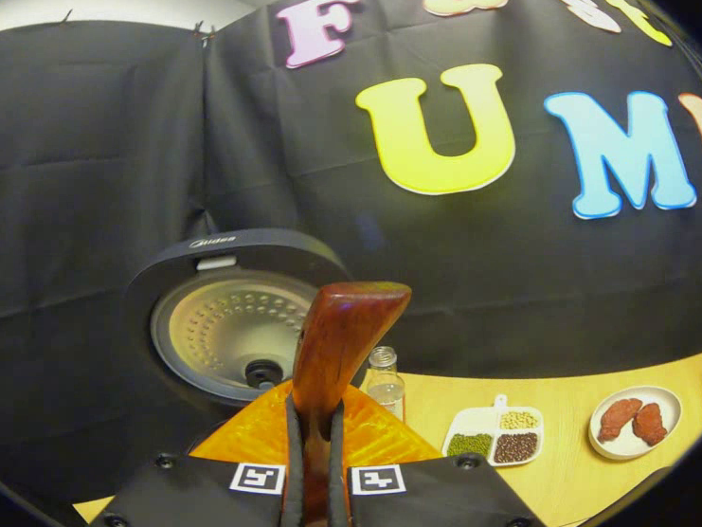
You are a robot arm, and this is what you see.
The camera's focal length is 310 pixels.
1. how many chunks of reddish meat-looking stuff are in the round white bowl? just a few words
two pieces
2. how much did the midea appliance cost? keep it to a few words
can't tell from the photo
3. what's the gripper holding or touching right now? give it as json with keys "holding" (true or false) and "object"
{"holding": true, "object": "reddish-brown wooden handle"}
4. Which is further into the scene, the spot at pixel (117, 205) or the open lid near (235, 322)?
The spot at pixel (117, 205), it's more distant.
